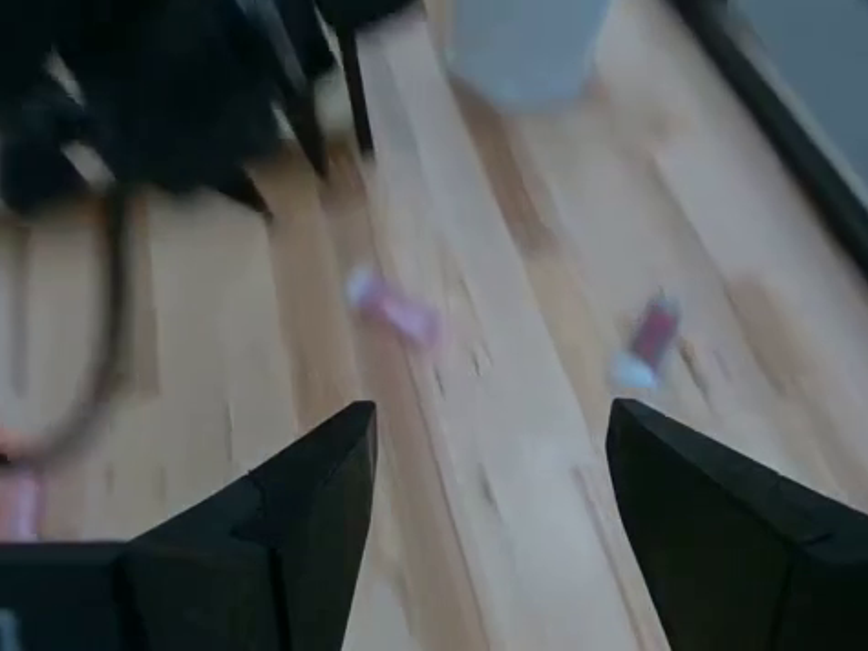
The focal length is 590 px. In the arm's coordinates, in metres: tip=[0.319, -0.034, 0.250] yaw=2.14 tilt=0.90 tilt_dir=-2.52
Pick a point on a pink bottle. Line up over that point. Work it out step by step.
Pink bottle: pixel (413, 319)
Spot straight below the gripper: (486, 592)
Offset right in the picture ≈ -0.044 m
Offset up in the picture ≈ 0.173 m
Picture right, in the arm's axes = (cos(yaw), sin(yaw)) = (cos(2.14), sin(2.14)) = (-0.539, 0.842)
Picture up, in the arm's axes = (-sin(yaw), cos(yaw)) = (-0.842, -0.539)
Move = offset right × picture right + offset up × picture up = -0.044 × (-0.539, 0.842) + 0.173 × (-0.842, -0.539) = (-0.122, -0.130) m
Goal = tip + move = (0.319, -0.034) + (-0.122, -0.130) = (0.197, -0.164) m
Length of the move = √((-0.122)² + (-0.130)²) = 0.178 m
Lined up already (within 0.02 m)? 0.178 ≥ 0.02, so no
